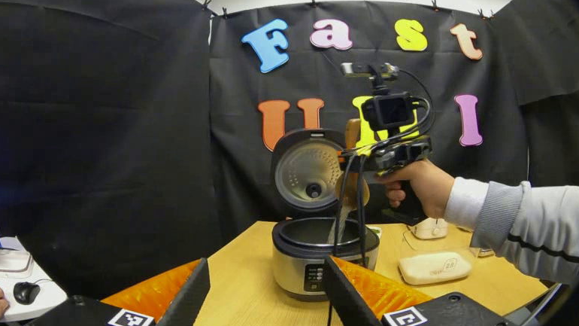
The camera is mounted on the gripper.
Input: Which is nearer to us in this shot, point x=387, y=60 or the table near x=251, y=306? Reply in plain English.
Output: Looks like the table near x=251, y=306.
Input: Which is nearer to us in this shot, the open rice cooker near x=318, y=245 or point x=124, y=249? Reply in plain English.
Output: Looks like the open rice cooker near x=318, y=245.
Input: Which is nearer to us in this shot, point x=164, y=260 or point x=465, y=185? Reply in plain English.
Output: Looks like point x=465, y=185.
